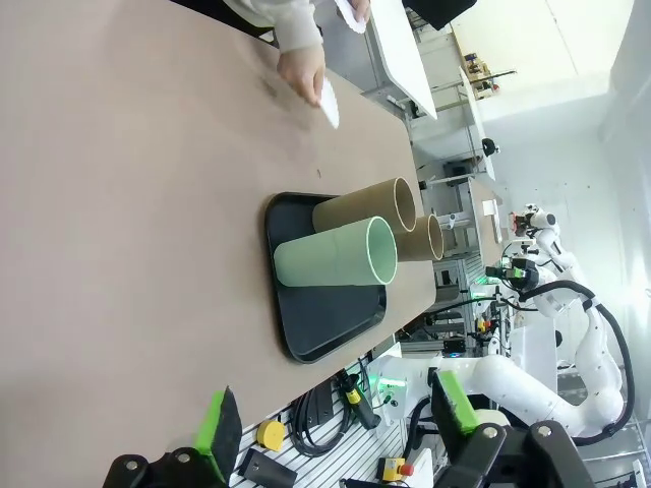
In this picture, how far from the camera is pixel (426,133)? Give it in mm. Approximately 3989 millimetres.
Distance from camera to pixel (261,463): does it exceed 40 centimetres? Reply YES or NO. YES.
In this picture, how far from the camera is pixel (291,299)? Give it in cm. Approximately 54.8 centimetres.
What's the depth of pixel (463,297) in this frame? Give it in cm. Approximately 230.0 centimetres.
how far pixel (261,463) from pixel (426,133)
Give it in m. Approximately 4.010 metres.
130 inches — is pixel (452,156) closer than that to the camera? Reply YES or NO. NO.
